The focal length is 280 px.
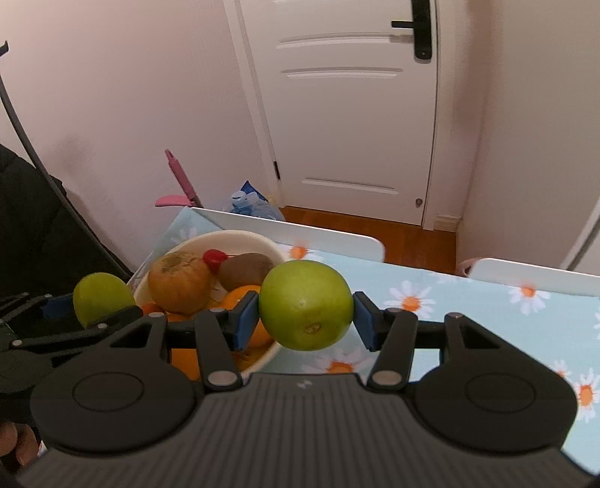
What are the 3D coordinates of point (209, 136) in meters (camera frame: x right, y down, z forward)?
(-0.372, -0.378, 1.035)

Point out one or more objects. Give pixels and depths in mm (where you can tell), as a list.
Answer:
- bowl (240, 238): 338 mm
- brownish fruit (180, 282): 257 mm
- kiwi (246, 270): 291 mm
- small red fruit (214, 259): 319 mm
- water bottle (249, 203)

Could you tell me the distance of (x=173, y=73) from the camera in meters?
0.778

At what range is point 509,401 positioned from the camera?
39 millimetres

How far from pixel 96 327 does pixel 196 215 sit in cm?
25.6

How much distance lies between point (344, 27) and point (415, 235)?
1016 mm

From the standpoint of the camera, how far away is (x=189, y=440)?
0.036 metres

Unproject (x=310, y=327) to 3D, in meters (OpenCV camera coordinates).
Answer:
(0.003, 0.043, 0.119)

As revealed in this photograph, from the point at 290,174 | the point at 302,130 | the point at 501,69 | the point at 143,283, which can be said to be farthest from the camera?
the point at 290,174

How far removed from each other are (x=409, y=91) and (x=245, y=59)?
706 mm

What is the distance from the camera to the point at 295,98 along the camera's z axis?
3.704 feet

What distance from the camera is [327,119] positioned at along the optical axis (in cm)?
114.8

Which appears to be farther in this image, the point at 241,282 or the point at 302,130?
the point at 302,130

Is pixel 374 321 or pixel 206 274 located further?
pixel 206 274

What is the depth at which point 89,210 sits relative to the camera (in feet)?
2.007

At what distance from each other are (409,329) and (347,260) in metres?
0.245

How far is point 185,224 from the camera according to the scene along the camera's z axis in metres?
0.365

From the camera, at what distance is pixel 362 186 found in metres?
1.339
